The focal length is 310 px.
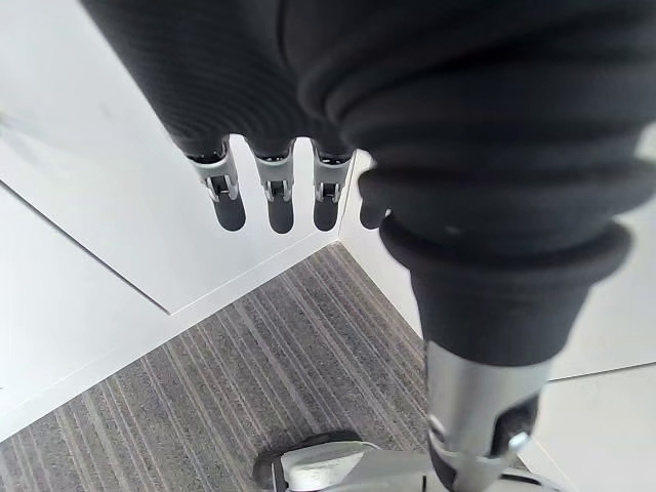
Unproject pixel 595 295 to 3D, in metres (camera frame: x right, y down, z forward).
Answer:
(0.238, 0.038, 0.285)

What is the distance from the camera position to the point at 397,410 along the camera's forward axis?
1.913ft

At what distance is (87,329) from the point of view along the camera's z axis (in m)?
0.448

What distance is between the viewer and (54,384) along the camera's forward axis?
0.501m

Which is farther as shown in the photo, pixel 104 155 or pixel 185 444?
pixel 185 444

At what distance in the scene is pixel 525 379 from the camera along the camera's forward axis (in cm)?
6.2

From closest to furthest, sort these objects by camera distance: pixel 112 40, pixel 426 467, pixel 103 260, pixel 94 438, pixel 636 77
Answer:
pixel 636 77 < pixel 112 40 < pixel 426 467 < pixel 103 260 < pixel 94 438

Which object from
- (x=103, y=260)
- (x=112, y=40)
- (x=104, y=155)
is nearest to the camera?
(x=112, y=40)

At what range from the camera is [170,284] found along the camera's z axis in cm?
49.4

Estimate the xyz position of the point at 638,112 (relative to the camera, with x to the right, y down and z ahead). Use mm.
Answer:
(45, -21, 45)

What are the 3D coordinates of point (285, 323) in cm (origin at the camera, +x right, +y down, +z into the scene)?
(-10.4, 14.3, 64.5)

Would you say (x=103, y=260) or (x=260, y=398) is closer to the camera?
(x=103, y=260)

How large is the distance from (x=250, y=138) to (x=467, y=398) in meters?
0.083

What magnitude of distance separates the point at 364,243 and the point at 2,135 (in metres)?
0.520

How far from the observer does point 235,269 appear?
1.874 ft

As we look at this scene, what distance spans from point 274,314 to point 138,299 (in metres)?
0.254

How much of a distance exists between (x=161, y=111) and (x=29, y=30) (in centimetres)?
24.4

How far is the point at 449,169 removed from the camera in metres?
0.049

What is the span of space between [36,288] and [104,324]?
0.130 meters

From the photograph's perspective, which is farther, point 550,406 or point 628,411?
point 550,406

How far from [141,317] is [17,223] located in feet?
0.791

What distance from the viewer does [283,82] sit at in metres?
0.061

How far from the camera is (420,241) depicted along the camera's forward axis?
61mm
